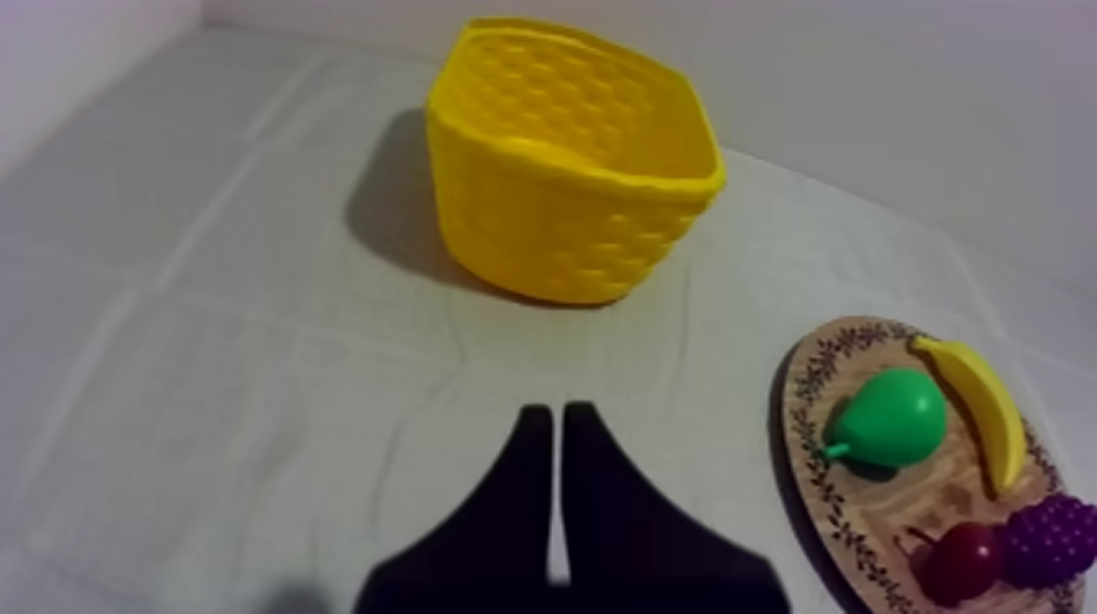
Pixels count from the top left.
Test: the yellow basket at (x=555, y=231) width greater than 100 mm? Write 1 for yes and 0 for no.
1
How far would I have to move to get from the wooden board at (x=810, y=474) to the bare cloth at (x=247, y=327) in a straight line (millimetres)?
approx 360 mm
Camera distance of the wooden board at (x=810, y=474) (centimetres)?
The wooden board at (x=810, y=474) sits about 36.4 cm away.
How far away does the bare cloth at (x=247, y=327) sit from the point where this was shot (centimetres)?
35.4 cm.
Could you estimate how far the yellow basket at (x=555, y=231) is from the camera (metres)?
It's roughly 0.375 m from the lens.
